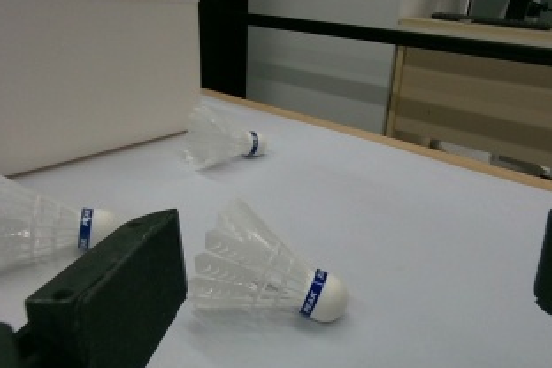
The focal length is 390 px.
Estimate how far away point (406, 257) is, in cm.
27.0
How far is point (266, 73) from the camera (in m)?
1.774
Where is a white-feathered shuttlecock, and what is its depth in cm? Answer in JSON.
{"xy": [216, 142], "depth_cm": 39.7}
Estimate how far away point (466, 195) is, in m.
0.369
